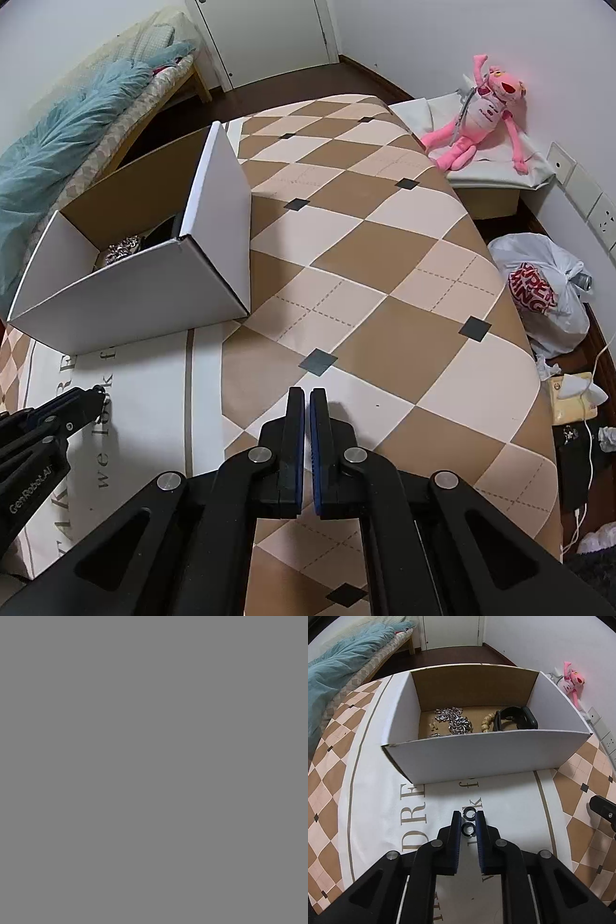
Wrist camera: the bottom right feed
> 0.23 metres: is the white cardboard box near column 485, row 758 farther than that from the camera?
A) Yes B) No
B
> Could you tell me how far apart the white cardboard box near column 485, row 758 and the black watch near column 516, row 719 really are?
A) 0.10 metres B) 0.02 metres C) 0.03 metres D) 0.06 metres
A
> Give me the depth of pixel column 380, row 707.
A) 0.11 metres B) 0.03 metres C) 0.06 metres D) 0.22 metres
D
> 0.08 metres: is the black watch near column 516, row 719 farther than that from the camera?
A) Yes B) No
A
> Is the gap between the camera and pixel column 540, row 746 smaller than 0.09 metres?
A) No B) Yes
A
